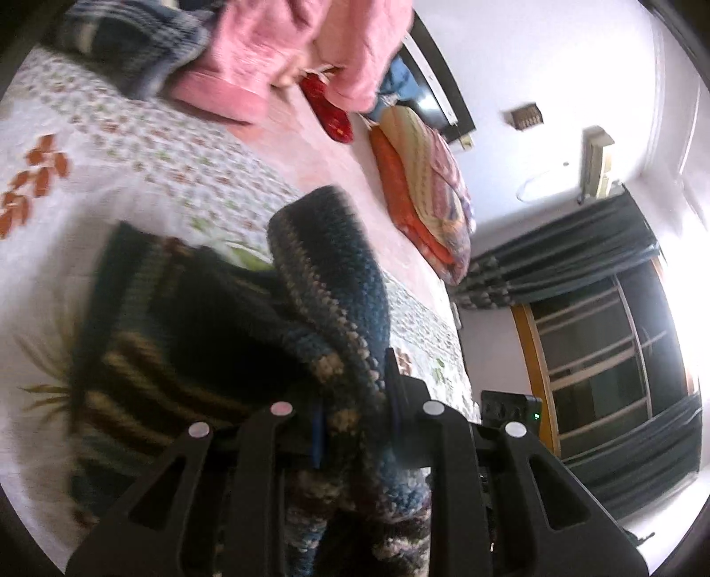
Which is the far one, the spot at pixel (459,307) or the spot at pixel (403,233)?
The spot at pixel (459,307)
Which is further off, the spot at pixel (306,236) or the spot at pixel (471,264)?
The spot at pixel (471,264)
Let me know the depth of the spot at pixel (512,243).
2.56 m
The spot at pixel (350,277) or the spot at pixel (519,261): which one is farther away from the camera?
The spot at pixel (519,261)
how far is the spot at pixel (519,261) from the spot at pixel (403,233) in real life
2.21 m
